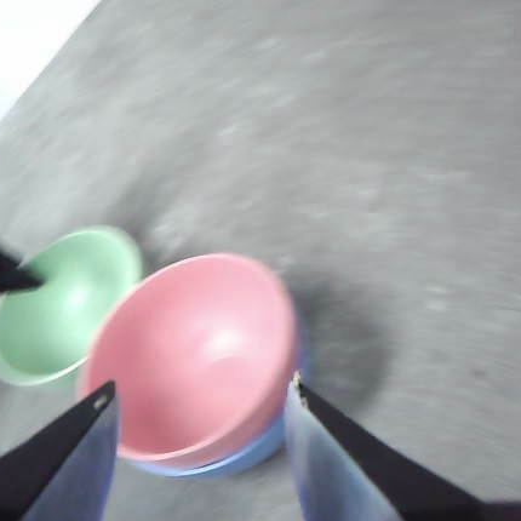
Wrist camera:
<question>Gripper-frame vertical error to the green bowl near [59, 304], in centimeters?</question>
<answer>down 13.1</answer>
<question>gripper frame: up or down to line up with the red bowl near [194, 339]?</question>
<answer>down</answer>
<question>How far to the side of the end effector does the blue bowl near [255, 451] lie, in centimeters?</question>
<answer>right 3.0</answer>
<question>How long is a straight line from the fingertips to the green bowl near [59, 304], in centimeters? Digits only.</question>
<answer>41.5</answer>
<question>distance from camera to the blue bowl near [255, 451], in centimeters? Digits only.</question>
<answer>31.6</answer>
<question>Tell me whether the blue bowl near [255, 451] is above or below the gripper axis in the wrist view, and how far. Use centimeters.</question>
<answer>down 12.9</answer>
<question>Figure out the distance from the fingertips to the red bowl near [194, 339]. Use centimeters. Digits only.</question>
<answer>28.7</answer>
